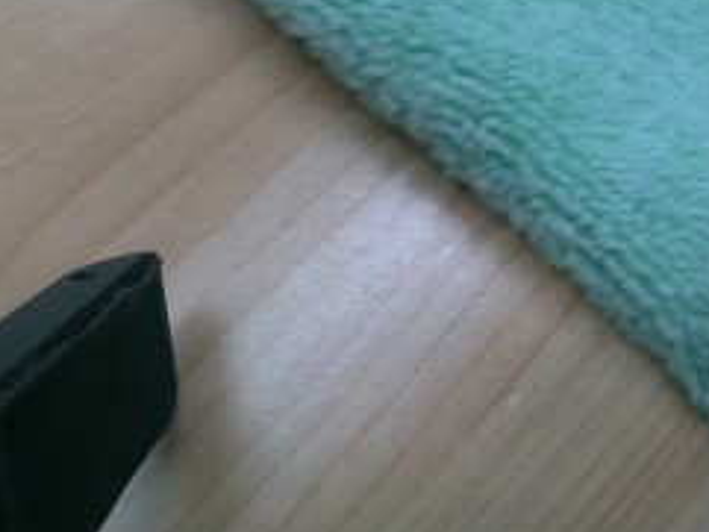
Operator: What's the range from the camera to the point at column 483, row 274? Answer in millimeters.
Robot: The camera is 106 millimeters from the point at column 483, row 274.
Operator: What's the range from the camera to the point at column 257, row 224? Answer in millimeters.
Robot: The camera is 112 millimeters from the point at column 257, row 224.
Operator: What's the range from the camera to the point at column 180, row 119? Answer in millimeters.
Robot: The camera is 120 millimeters from the point at column 180, row 119.
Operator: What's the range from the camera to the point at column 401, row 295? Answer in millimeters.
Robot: The camera is 106 millimeters from the point at column 401, row 295.
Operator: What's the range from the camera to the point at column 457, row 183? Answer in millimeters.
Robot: The camera is 110 millimeters from the point at column 457, row 183.
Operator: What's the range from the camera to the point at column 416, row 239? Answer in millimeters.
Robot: The camera is 109 millimeters from the point at column 416, row 239.
